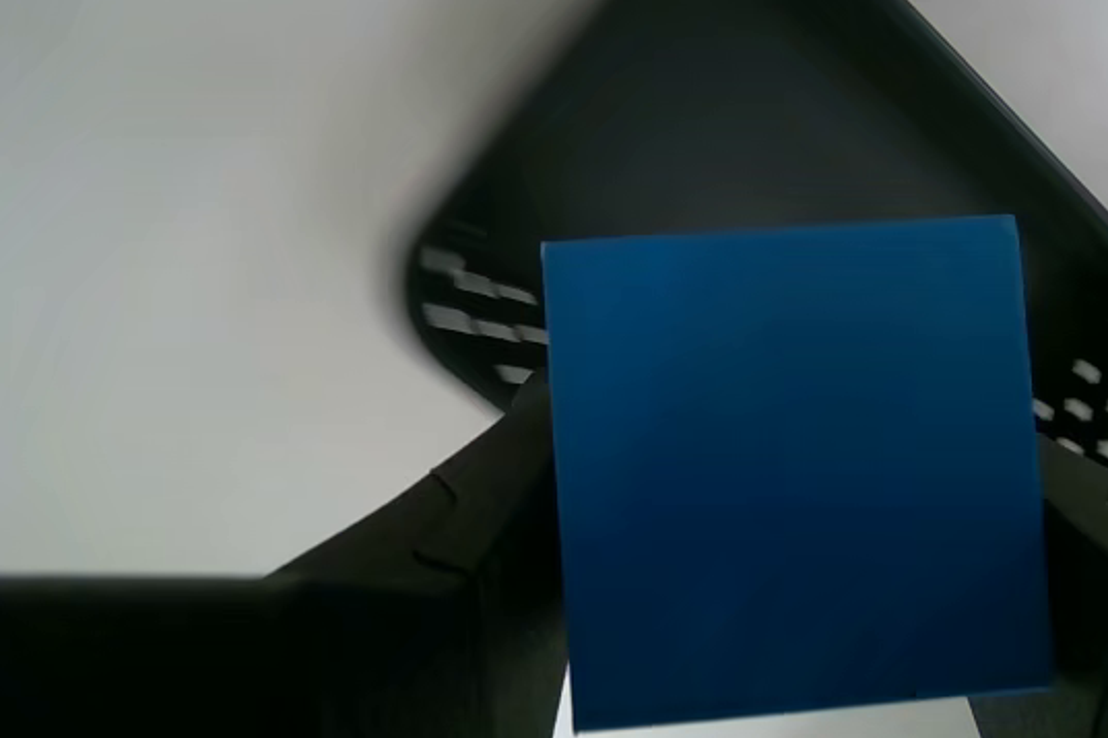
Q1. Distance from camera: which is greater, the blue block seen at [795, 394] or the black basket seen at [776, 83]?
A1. That's the black basket.

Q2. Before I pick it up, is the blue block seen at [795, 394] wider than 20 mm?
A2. yes

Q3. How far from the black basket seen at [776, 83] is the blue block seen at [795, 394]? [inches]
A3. Somewhere around 7.0 in.

